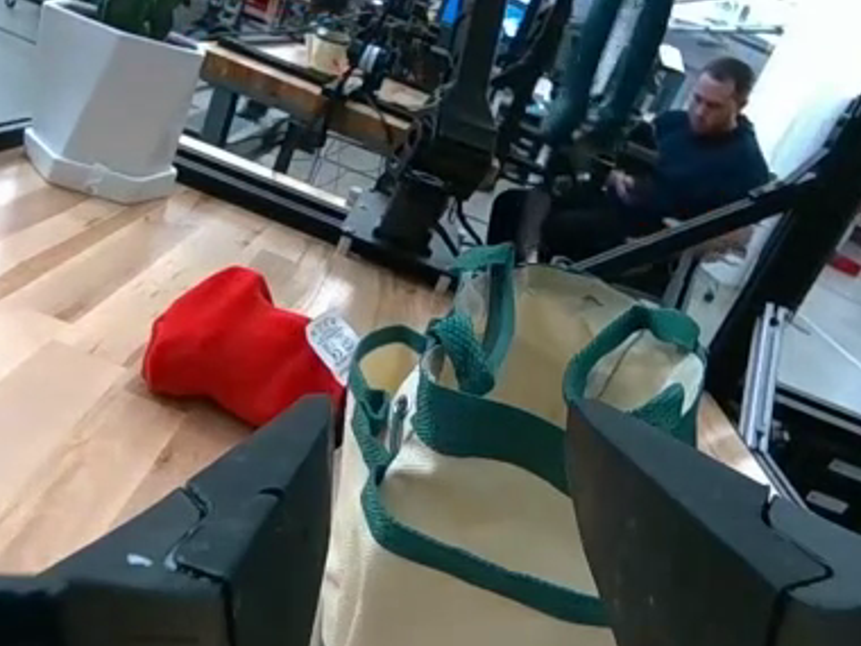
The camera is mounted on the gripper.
<question>If this photo were flipped left-to-right, on which side would the red glove appear, right or left?
[A] right
[B] left</question>
<answer>A</answer>
<question>Suppose the picture is shown in a mirror. Does the red glove then appear on the left?
[A] yes
[B] no</question>
<answer>B</answer>
